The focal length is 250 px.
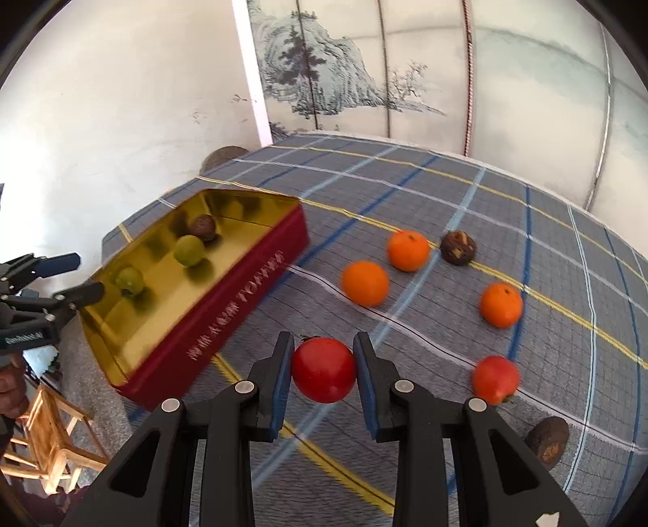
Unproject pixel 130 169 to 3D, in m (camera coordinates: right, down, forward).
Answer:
(-1.205, -0.661, 1.109)

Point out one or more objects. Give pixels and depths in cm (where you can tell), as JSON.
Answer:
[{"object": "dark wrinkled fruit", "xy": [546, 442]}, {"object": "brown dried fruit", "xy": [457, 247], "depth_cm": 21.0}, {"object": "smooth red tomato", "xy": [324, 369], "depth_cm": 9.9}]

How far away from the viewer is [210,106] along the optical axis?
50.68 inches

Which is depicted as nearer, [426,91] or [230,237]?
[230,237]

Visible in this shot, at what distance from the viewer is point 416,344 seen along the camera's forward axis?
0.167 meters

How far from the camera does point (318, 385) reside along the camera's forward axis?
97mm

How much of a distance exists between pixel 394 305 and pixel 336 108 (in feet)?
4.431

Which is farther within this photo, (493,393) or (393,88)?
(393,88)

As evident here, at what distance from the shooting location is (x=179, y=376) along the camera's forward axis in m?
0.146

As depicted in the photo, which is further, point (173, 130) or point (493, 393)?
point (173, 130)

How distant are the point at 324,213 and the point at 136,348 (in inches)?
10.45

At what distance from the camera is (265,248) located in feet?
0.668

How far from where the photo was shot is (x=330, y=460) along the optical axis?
0.117m

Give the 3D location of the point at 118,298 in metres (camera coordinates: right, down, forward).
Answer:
(-0.252, 0.029, 0.230)

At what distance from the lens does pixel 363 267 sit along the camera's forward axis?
0.188 metres

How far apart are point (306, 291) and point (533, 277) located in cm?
23.9

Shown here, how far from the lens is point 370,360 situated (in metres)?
0.093

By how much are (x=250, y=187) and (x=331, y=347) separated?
0.377 metres
